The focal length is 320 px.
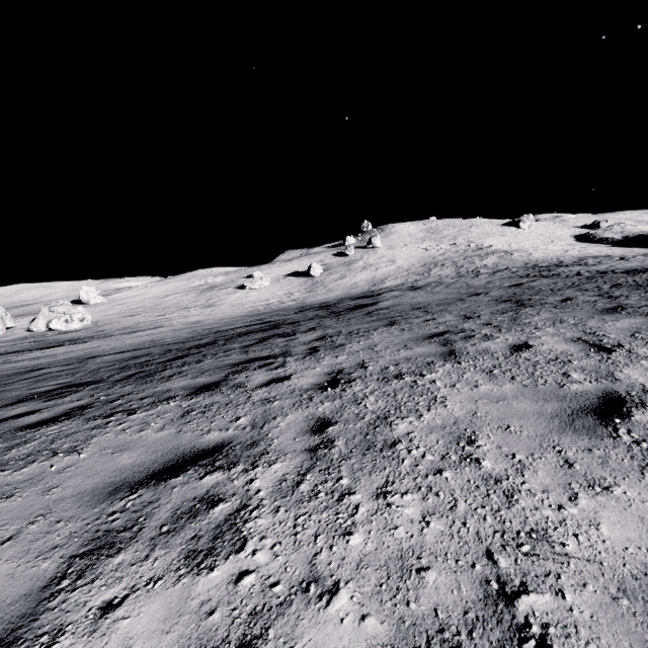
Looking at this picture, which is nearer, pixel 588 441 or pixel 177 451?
pixel 588 441

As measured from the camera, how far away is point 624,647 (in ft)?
4.39

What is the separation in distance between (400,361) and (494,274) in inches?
1062

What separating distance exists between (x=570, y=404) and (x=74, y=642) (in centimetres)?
417

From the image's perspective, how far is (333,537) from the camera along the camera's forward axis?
203 cm

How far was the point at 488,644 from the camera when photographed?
1.40m

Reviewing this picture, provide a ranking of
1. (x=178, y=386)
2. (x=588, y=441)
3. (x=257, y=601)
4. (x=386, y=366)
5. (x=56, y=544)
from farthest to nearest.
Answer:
(x=178, y=386)
(x=386, y=366)
(x=588, y=441)
(x=56, y=544)
(x=257, y=601)

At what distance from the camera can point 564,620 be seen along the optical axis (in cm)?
146

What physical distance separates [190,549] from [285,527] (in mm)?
601

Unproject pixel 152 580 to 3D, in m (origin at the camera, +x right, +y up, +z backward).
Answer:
(-0.99, -1.48, -1.87)

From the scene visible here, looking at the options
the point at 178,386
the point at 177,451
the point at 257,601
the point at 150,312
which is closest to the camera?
the point at 257,601

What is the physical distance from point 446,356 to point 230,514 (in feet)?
13.7

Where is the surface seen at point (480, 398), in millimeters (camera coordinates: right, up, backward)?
(1775, -844, -3676)

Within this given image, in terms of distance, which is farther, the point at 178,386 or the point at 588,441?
the point at 178,386

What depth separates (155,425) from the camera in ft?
13.2

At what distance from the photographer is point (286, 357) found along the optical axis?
6891 millimetres

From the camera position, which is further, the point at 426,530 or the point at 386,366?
the point at 386,366

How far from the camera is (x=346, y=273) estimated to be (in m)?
47.8

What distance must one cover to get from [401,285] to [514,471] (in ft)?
111

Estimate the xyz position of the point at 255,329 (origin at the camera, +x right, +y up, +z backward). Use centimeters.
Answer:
(-302, -25, -1430)

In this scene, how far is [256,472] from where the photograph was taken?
277 centimetres

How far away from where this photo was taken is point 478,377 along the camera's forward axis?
432 cm

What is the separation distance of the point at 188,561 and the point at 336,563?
35.8 inches
